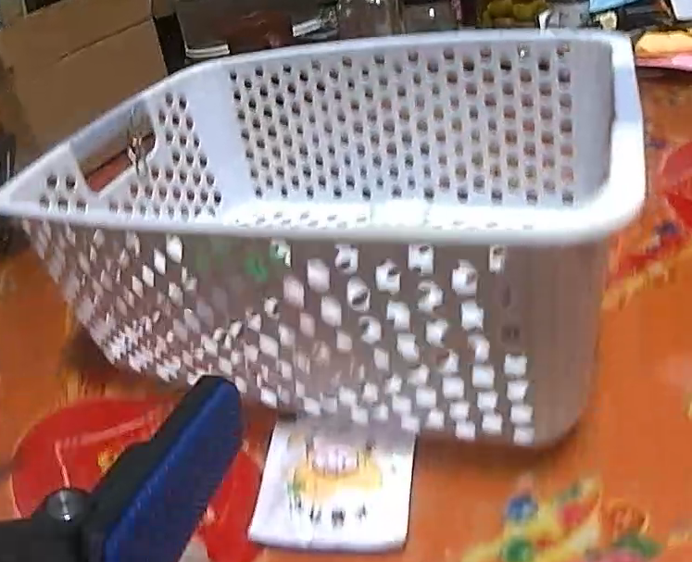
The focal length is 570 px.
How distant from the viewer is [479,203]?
0.360 m

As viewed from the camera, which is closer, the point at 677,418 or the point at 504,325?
the point at 504,325

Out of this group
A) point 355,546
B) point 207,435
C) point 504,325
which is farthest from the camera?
point 355,546

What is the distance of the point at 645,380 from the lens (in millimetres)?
234

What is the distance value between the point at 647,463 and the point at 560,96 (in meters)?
0.209

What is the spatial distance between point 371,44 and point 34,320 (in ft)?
1.068

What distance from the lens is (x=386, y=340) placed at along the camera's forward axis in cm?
19.0

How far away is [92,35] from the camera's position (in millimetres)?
573

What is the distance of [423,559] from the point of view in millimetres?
200

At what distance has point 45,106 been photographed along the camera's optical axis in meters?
0.550

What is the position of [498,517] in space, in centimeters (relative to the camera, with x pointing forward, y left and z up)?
(20.6, -5.5, -9.5)

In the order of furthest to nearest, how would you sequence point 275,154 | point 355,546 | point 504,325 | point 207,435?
point 275,154 → point 355,546 → point 504,325 → point 207,435

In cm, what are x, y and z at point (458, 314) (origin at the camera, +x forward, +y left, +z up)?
(16.9, -3.3, -1.0)

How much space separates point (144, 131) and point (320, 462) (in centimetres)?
24.2

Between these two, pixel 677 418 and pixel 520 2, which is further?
pixel 520 2

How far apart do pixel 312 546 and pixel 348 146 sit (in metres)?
0.262

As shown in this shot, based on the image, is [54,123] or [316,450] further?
[54,123]

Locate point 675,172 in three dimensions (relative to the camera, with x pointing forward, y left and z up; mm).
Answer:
(363, -241, 78)

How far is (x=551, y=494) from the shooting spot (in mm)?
206

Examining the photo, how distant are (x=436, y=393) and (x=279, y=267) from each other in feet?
0.242

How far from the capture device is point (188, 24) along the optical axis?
0.720 m

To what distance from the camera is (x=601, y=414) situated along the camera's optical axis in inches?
8.98

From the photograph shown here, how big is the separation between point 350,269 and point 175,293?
0.083 metres
